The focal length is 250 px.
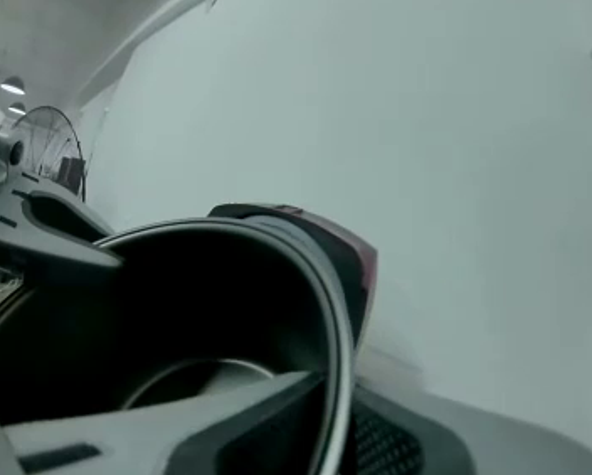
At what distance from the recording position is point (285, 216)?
277 millimetres

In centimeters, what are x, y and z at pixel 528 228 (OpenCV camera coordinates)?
(31.0, -1.7, 25.8)

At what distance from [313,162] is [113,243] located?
36.7 centimetres

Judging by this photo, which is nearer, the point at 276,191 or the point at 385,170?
the point at 385,170

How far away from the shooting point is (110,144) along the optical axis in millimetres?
1292

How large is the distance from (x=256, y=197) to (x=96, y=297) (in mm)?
392

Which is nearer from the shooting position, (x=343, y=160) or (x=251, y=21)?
(x=343, y=160)

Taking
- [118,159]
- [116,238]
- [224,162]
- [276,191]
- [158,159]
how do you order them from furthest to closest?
[118,159] > [158,159] > [224,162] > [276,191] > [116,238]

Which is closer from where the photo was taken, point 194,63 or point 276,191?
point 276,191

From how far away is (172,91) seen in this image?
90.4 centimetres

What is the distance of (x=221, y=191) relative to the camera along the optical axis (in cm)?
61.2

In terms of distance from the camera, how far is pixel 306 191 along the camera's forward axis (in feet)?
1.539

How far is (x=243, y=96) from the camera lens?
63.0 centimetres

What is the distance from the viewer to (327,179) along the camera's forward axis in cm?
44.9

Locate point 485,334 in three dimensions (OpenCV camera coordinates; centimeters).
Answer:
(25.3, 13.0, 27.1)

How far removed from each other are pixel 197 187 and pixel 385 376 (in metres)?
0.625

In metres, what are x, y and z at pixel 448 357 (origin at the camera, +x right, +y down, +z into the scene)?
(0.210, 0.169, 0.294)

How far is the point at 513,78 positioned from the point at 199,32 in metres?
1.152

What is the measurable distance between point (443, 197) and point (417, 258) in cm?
9.8

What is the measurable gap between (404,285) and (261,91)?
1.818ft

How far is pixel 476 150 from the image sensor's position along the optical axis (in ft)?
1.021

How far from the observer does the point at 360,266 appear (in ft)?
0.752

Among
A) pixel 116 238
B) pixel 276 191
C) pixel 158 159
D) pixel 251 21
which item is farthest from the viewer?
pixel 158 159
